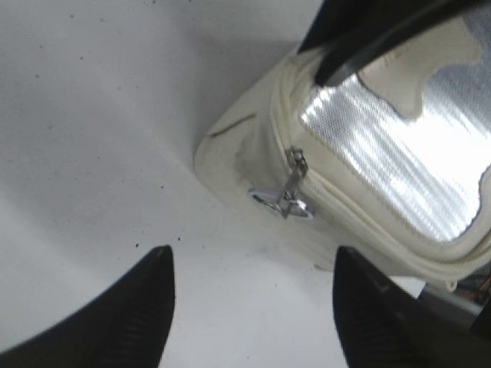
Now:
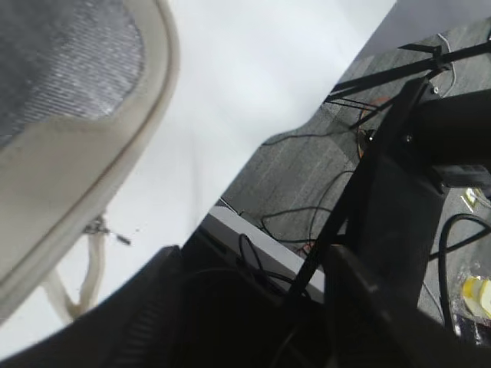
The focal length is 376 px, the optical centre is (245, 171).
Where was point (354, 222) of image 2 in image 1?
out of view
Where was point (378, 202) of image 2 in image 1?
out of view
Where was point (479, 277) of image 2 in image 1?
out of view
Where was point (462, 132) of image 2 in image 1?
out of view
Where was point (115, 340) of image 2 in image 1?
on the gripper
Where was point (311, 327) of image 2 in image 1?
out of view
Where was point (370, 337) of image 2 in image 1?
on the gripper
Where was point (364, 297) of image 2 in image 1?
on the gripper
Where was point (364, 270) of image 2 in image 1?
on the gripper
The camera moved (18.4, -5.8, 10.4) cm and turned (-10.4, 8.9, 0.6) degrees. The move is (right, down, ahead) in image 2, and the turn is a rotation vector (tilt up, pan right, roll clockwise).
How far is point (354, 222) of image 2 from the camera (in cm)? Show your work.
Same point in image 1: out of view, so can't triangulate
Depth ≈ 42.0 cm
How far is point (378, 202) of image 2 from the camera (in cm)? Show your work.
Same point in image 1: out of view, so can't triangulate
Depth ≈ 40.7 cm
